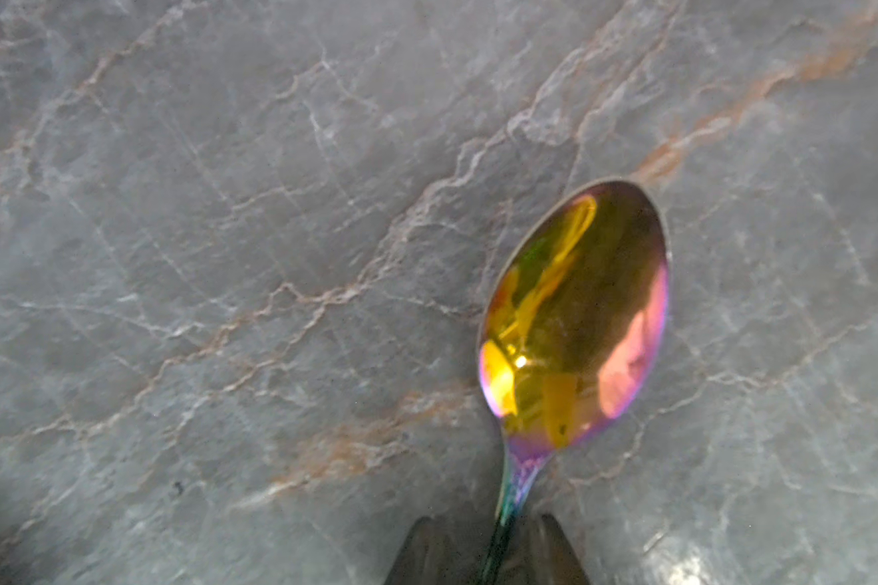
What's the distance from the claw tips to the spoon? Use m.
=> 0.047
